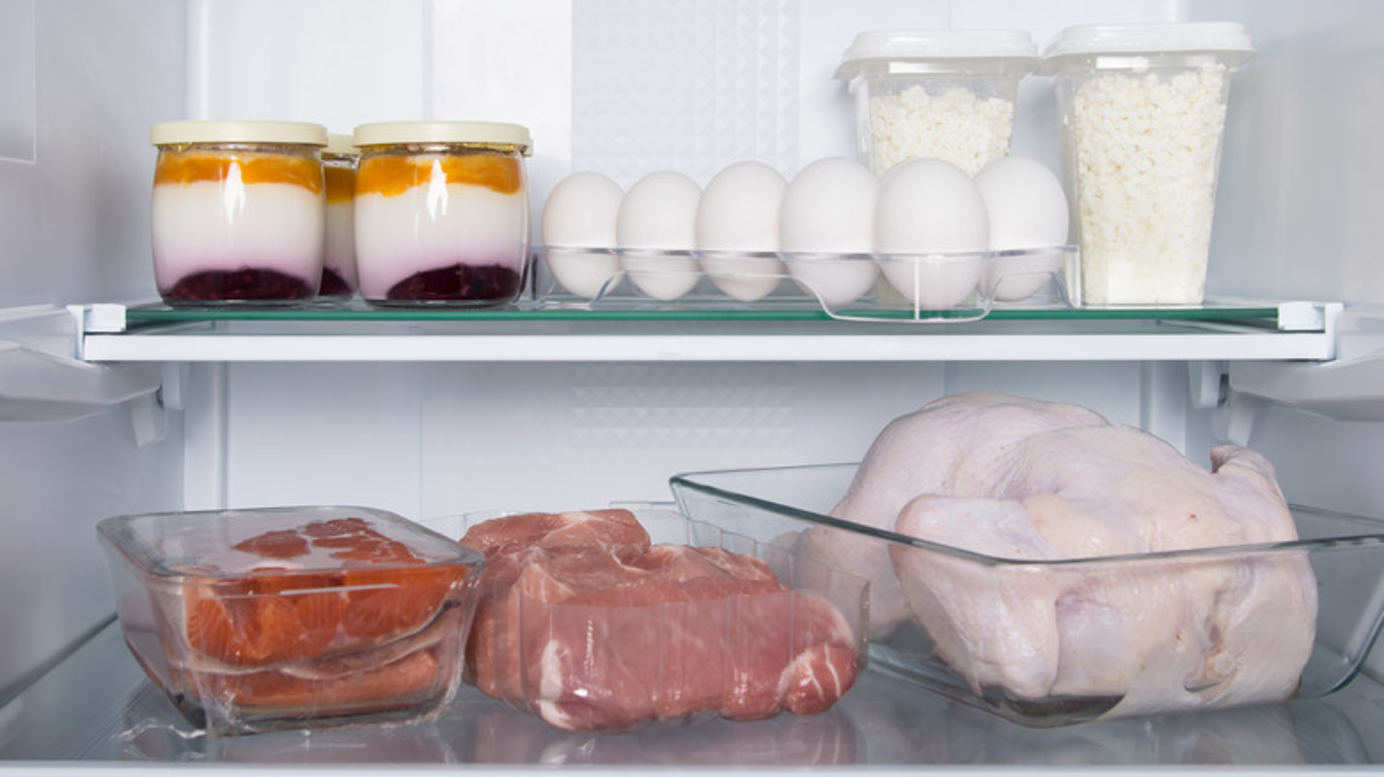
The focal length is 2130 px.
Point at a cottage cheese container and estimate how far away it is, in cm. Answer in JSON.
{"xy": [1141, 155], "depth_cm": 97.3}
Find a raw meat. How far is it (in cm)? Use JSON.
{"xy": [1093, 517], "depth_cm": 85.8}
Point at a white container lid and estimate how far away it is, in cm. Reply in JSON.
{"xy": [1154, 39], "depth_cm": 96.8}
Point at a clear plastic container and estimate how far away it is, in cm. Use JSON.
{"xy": [293, 614], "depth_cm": 80.5}
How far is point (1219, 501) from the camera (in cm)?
86.9
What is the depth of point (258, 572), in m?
0.811
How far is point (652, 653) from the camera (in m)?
0.827
